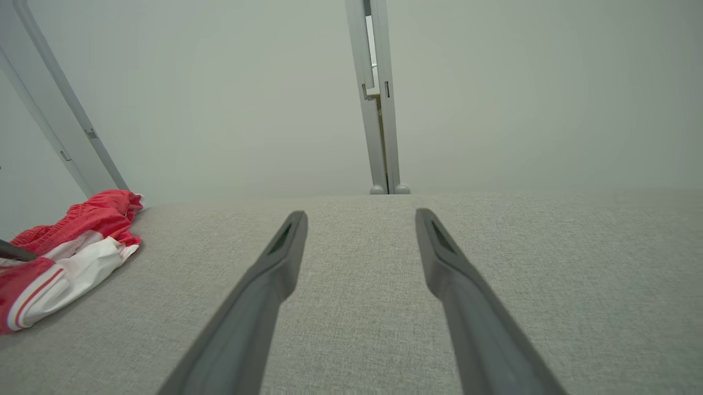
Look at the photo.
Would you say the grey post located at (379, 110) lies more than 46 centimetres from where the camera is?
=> yep
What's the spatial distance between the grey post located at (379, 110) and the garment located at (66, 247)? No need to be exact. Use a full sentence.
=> The straight-line distance between the grey post located at (379, 110) and the garment located at (66, 247) is 62 centimetres.
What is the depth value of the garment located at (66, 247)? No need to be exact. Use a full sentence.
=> The range from the camera to the garment located at (66, 247) is 34 centimetres.
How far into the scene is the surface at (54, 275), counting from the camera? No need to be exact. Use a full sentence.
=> The camera is separated from the surface at (54, 275) by 30 centimetres.
